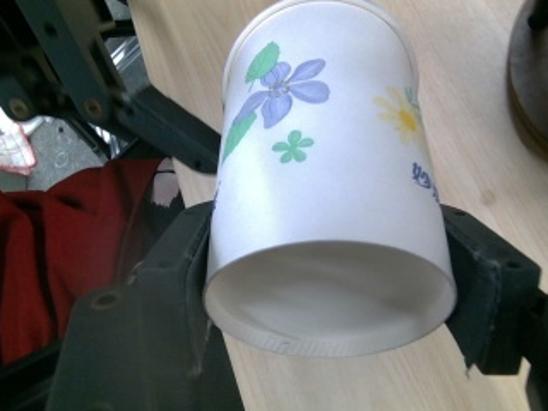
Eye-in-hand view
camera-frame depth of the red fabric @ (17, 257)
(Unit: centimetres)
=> 31.3
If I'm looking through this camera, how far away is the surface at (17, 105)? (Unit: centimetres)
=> 11.6
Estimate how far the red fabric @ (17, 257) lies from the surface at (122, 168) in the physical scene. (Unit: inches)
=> 4.8
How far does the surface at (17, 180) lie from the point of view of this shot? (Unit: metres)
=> 1.460
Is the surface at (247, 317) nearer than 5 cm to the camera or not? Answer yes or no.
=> No.
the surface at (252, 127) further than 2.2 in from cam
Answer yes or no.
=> Yes.
